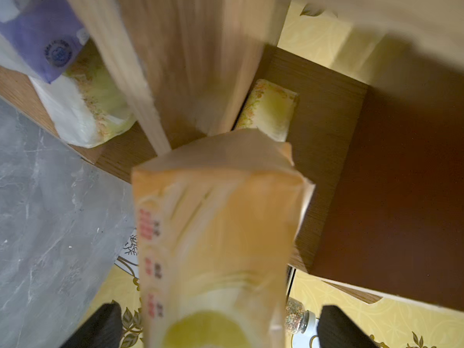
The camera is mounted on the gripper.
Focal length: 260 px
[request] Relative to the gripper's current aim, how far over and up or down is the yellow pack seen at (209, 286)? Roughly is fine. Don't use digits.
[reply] left: zero inches, then up: one inch
